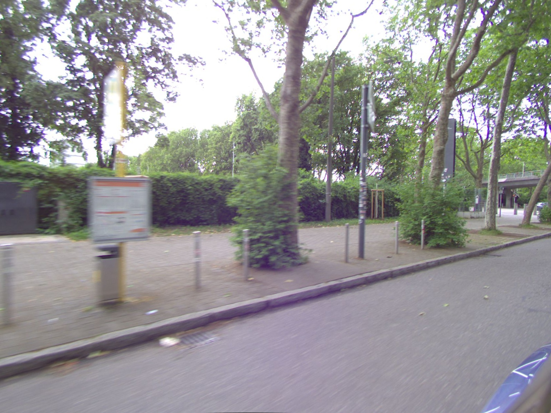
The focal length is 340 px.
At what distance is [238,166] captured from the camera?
23.7 feet

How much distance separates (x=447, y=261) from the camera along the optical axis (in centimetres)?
984

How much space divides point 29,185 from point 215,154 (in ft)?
201

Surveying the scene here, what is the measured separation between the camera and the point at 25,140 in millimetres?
21015

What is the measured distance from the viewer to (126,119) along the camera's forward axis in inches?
186

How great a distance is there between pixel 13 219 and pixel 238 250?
8.17 meters

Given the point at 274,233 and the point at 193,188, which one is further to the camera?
the point at 193,188

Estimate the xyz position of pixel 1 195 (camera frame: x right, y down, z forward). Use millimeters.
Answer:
(-8425, -333, 9912)

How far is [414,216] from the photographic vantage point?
1256cm

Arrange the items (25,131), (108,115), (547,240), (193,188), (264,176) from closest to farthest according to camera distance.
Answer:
1. (108,115)
2. (264,176)
3. (193,188)
4. (547,240)
5. (25,131)

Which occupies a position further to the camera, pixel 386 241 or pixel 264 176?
pixel 386 241

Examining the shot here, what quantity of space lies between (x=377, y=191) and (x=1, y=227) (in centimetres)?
2076

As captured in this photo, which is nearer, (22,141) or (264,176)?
(264,176)

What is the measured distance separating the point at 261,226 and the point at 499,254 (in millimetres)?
8746

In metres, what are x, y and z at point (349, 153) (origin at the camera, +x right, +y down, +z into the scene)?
(7.89, -5.45, 37.22)

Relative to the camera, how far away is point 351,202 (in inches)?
908

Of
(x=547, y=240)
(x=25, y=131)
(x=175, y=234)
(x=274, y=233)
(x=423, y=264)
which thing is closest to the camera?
(x=274, y=233)

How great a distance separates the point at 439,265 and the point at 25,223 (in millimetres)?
12280

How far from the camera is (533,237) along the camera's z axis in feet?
53.2

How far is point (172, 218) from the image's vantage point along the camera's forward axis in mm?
14165

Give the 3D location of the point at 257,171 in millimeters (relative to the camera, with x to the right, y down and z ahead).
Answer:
(-370, -663, 6790)

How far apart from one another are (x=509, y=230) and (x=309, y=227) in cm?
1082

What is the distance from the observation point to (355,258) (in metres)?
8.90
